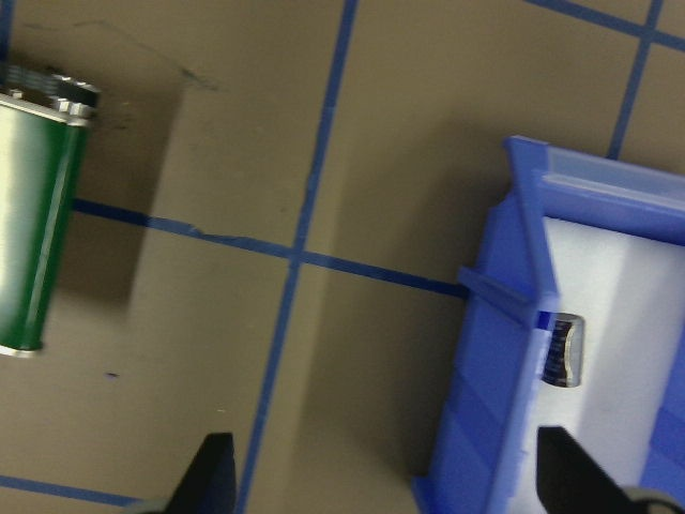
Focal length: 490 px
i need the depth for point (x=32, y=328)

About 33 centimeters.

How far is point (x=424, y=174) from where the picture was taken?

Approximately 39 centimeters.

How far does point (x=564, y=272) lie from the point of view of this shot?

Point (x=564, y=272) sits about 41 centimeters away.

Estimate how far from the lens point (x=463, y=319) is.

About 42 centimeters.

